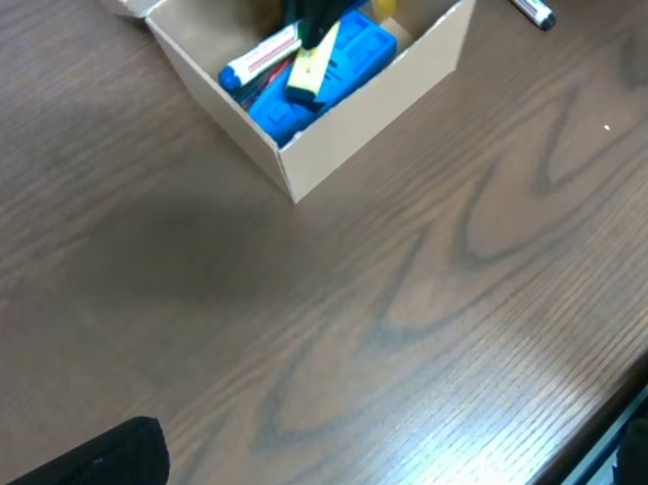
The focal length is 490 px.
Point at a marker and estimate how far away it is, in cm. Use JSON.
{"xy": [284, 43], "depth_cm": 32.8}
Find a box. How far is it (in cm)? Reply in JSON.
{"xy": [207, 30], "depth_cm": 37.6}
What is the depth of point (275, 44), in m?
0.325
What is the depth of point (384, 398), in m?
0.376
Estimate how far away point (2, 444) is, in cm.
35.5
